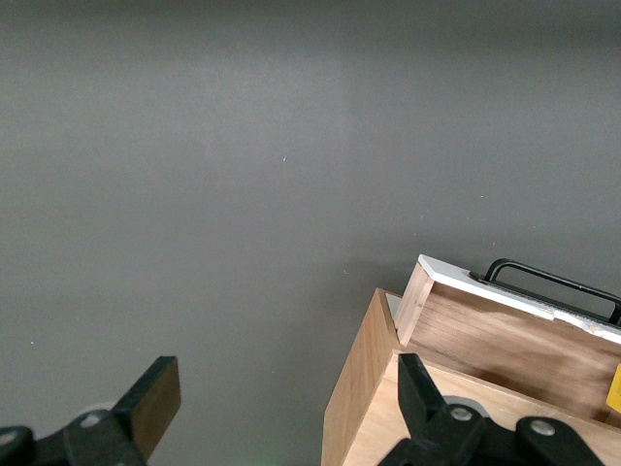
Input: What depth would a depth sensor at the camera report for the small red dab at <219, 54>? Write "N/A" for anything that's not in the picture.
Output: N/A
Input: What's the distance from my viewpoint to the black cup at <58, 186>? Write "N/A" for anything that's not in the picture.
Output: N/A
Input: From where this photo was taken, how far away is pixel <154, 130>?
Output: 58.4 cm from the camera.
